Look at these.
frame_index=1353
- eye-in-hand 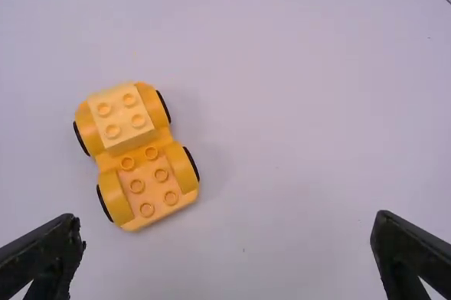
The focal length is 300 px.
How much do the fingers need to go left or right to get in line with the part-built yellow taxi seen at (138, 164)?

56 mm to the left

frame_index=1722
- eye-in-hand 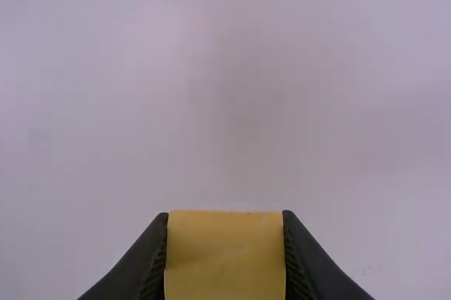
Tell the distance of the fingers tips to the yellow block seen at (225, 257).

17 mm

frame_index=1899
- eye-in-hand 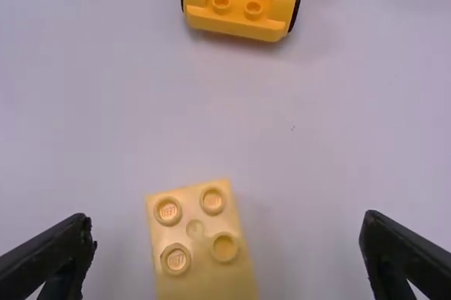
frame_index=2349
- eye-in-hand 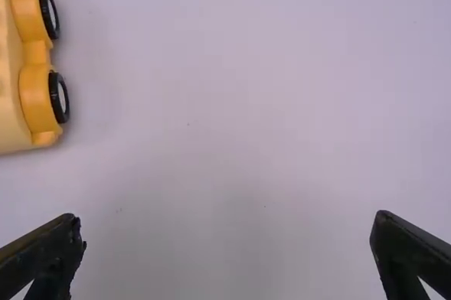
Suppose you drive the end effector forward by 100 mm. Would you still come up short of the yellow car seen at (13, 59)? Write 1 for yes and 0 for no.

0

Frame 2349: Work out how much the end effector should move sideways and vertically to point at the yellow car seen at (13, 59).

94 mm to the left / 39 mm up

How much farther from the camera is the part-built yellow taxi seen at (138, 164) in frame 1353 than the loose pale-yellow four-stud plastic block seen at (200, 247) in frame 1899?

92 mm

